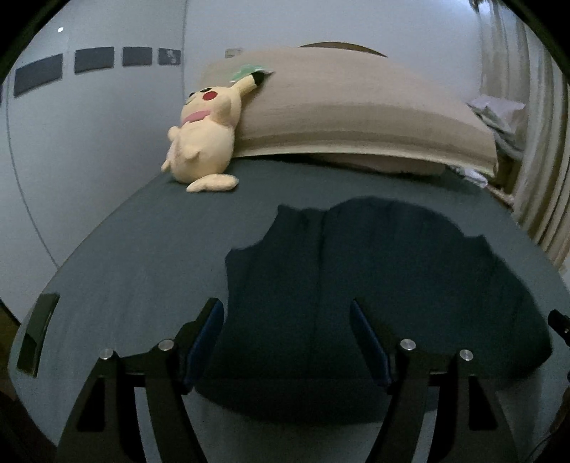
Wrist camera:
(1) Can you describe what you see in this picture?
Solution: A dark garment lies spread on a grey-blue bed, with a yellow plush toy and a large tan cushion behind it and the dark tips of my gripper in front.
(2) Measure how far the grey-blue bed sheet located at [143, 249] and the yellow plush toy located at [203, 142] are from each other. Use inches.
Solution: 11.2 in
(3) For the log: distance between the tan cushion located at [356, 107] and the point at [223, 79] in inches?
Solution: 16.8 in
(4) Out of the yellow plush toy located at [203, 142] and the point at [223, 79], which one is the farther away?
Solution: the point at [223, 79]
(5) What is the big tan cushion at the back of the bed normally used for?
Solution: It is normally used for leaning against or resting on.
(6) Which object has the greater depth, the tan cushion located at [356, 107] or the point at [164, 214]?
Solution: the tan cushion located at [356, 107]
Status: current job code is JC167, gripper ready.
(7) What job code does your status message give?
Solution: Job code JC167
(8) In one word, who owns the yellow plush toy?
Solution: Unknown
